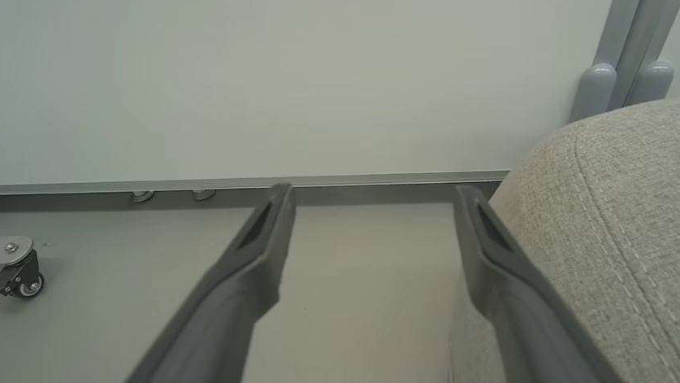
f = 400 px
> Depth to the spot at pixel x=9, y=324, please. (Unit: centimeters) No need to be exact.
It's about 54 cm away.
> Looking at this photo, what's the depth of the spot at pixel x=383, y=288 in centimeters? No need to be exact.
That's 52 cm.
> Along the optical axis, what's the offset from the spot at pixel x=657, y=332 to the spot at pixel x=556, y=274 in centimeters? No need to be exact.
Roughly 4 cm farther from the camera.
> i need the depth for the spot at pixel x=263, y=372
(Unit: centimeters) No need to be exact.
Close to 46 cm.
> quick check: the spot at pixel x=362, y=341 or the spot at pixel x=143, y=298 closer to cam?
The spot at pixel x=362, y=341, it seems.
